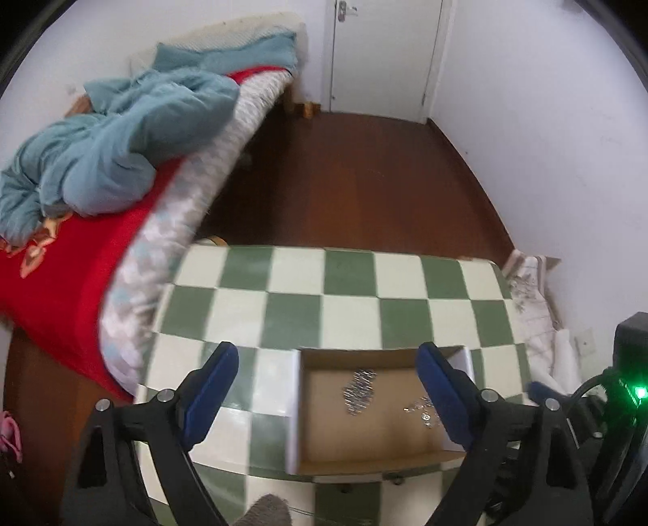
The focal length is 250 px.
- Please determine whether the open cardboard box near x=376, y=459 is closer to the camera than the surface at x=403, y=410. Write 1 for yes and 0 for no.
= 1
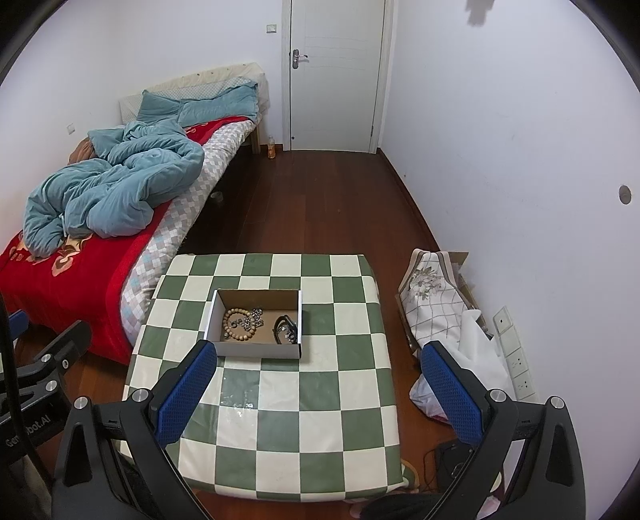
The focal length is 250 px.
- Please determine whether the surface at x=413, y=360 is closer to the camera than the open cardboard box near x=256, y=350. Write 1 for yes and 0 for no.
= 0
